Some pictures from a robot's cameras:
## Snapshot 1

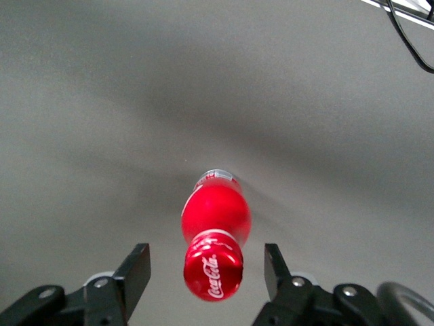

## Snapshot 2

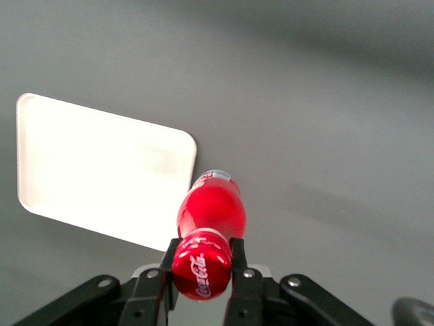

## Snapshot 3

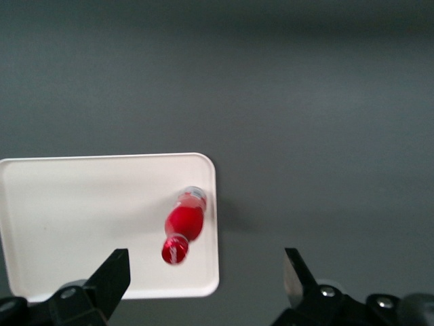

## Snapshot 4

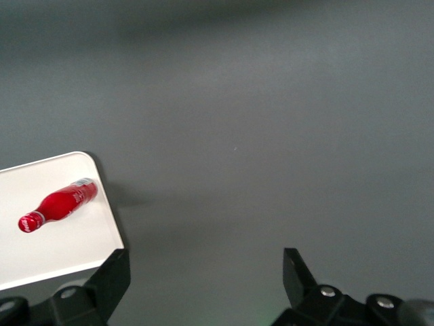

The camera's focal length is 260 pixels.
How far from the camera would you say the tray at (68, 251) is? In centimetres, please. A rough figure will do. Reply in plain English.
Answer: Its depth is about 60 centimeters.
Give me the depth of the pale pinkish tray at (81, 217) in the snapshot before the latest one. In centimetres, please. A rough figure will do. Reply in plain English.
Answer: Looks like 46 centimeters.
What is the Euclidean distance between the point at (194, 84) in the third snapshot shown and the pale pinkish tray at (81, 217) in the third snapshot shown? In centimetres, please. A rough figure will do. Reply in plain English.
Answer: Looks like 30 centimeters.
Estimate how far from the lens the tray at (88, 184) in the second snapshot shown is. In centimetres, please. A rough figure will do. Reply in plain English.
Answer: Somewhere near 55 centimeters.
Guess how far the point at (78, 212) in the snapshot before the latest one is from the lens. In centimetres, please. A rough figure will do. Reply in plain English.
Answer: It's roughly 46 centimeters from the lens.
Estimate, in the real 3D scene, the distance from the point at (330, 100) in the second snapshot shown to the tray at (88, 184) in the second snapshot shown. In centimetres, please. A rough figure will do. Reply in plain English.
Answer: Roughly 50 centimeters.
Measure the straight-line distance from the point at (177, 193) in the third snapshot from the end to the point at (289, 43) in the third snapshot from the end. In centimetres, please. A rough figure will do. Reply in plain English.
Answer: I'd say 34 centimeters.
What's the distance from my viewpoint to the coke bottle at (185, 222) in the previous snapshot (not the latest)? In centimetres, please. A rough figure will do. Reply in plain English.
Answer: Roughly 33 centimeters.
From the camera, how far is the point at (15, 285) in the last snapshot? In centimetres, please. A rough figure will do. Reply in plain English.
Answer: Somewhere near 61 centimeters.
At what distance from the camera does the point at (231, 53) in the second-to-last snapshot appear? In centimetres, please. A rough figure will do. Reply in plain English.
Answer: 42 centimeters or so.
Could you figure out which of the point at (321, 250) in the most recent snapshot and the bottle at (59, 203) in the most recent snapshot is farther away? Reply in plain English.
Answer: I'd go with the point at (321, 250) in the most recent snapshot.
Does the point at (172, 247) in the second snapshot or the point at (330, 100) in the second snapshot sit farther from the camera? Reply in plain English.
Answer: The point at (330, 100) in the second snapshot, by depth.
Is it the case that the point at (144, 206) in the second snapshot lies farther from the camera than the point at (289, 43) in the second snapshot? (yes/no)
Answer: yes
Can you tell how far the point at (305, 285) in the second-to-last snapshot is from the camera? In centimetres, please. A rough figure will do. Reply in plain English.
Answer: Somewhere near 10 centimeters.
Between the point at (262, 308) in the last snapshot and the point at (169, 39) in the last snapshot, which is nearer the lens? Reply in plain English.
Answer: I'd say the point at (169, 39) in the last snapshot.
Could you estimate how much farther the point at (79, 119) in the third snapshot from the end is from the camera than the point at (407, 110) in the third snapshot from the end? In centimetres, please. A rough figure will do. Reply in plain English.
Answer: Around 9 centimeters deeper.
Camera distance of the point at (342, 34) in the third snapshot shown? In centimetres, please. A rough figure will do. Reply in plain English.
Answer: Roughly 42 centimeters from the viewpoint.
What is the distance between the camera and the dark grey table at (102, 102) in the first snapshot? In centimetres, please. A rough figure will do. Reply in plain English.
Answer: 29 centimeters or so.
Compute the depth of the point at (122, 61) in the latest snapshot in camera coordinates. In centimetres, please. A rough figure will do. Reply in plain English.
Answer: It's roughly 53 centimeters from the lens.
